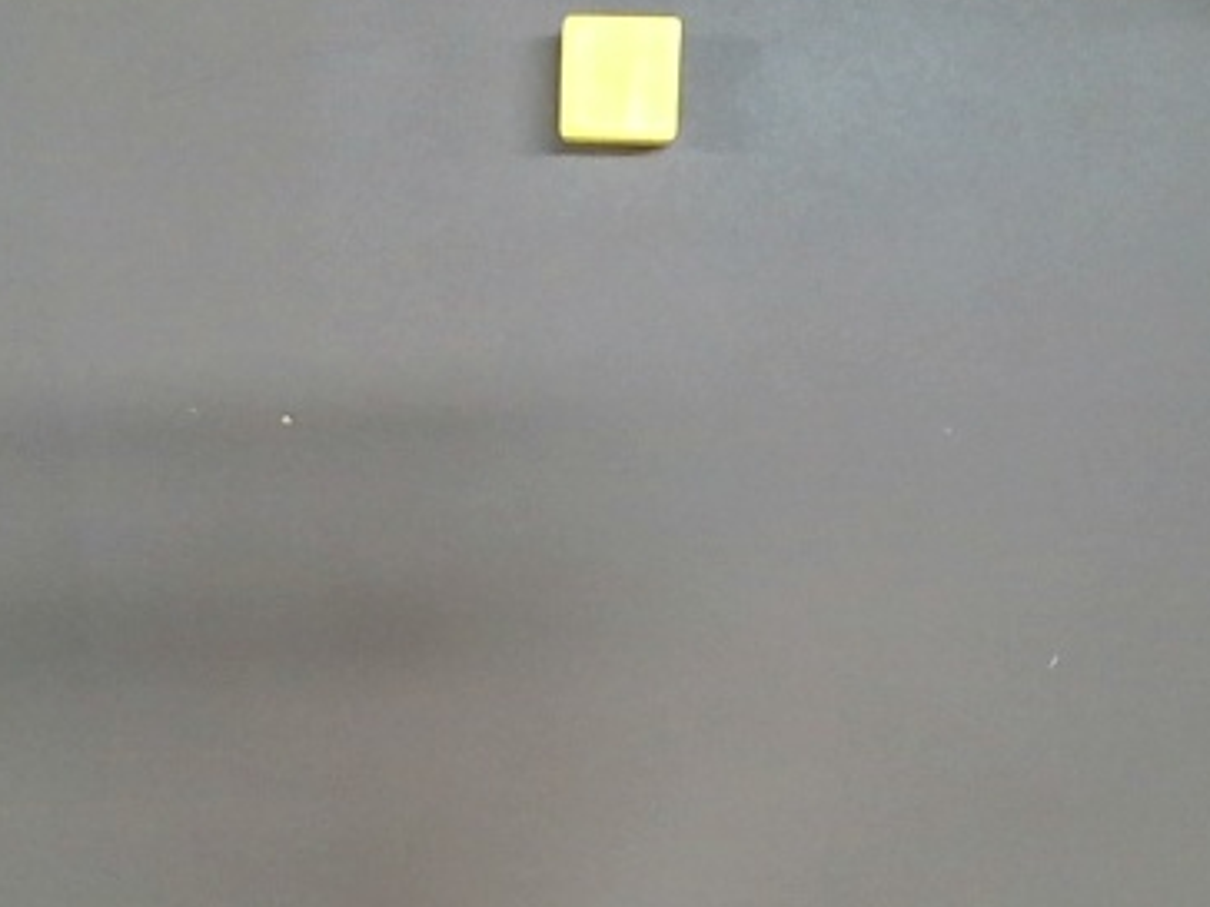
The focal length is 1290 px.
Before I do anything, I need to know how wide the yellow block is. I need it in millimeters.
Approximately 49 mm.
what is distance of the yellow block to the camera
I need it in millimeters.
Roughly 541 mm.
